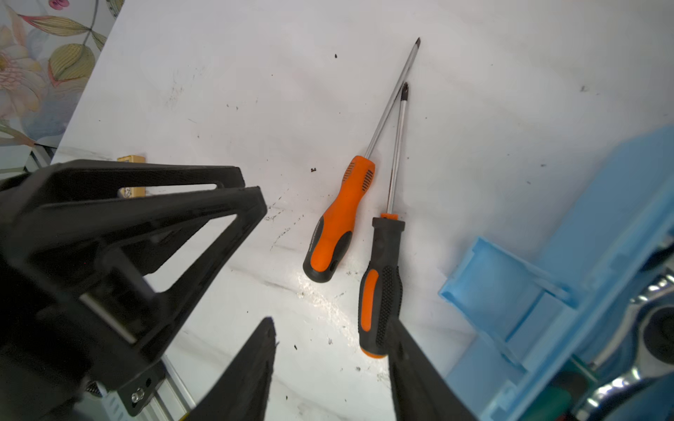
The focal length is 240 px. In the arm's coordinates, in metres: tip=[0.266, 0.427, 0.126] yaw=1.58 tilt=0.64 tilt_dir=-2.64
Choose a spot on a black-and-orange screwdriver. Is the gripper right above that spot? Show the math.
Black-and-orange screwdriver: at (380, 299)
Spot straight below the gripper: (364, 281)
Offset right in the picture ~ 0.013 m
Offset up in the picture ~ -0.010 m
Picture right, in the arm's axes = (cos(yaw), sin(yaw)) = (cos(1.58), sin(1.58)) = (-0.009, 1.000)
Picture up, in the arm's axes = (-sin(yaw), cos(yaw)) = (-1.000, -0.009)
Move = offset right * picture right + offset up * picture up = 0.013 * (-0.009, 1.000) + (-0.010) * (-1.000, -0.009) = (0.010, 0.013) m
Target = tip + move = (0.266, 0.427) + (0.010, 0.013) = (0.276, 0.440) m
Length of the move = sqrt(0.010**2 + 0.013**2) = 0.016 m
Lined up (within 0.02 m)? 0.016 < 0.02, so yes
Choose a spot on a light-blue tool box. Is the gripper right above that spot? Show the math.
Light-blue tool box: at (534, 306)
Spot straight below the gripper: (364, 281)
Offset right in the picture ~ 0.091 m
Offset up in the picture ~ 0.002 m
Picture right, in the arm's axes = (cos(yaw), sin(yaw)) = (cos(1.58), sin(1.58)) = (-0.009, 1.000)
Picture up, in the arm's axes = (-sin(yaw), cos(yaw)) = (-1.000, -0.009)
Move = offset right * picture right + offset up * picture up = 0.091 * (-0.009, 1.000) + 0.002 * (-1.000, -0.009) = (-0.003, 0.091) m
Target = tip + move = (0.266, 0.427) + (-0.003, 0.091) = (0.263, 0.518) m
Length of the move = sqrt((-0.003)**2 + 0.091**2) = 0.091 m
Lined up (within 0.02 m)? 0.091 >= 0.02, so no
